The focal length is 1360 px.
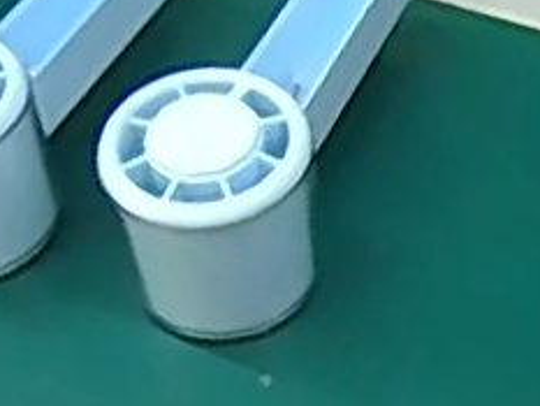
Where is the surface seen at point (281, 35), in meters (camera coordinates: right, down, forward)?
(0.004, -0.053, 0.434)

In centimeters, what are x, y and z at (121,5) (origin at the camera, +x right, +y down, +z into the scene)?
(-4.9, -6.6, 45.8)

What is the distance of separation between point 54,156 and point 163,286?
75 millimetres

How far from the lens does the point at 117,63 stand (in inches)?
18.37

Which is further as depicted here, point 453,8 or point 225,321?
point 453,8

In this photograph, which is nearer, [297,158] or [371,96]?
[297,158]

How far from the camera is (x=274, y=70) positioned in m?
0.434

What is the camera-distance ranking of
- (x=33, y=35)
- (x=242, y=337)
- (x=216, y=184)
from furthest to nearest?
(x=33, y=35)
(x=242, y=337)
(x=216, y=184)

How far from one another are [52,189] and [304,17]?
3.85 inches

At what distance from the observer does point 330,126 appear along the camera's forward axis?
425 mm

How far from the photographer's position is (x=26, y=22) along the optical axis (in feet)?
1.451

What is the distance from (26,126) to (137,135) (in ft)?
0.134

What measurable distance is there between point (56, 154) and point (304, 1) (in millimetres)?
94

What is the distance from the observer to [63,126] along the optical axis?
0.442 m

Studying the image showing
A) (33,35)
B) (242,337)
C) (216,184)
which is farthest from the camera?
(33,35)

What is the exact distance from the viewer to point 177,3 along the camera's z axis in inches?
19.36

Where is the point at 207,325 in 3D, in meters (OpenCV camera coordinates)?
(-0.018, 0.036, 0.397)

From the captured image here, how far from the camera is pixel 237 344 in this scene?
39.9 cm

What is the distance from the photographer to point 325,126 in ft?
1.379

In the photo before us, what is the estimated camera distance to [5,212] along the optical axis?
15.88 inches

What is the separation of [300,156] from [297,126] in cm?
1.1

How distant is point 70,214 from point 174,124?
0.261 feet

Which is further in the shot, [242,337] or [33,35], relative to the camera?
[33,35]
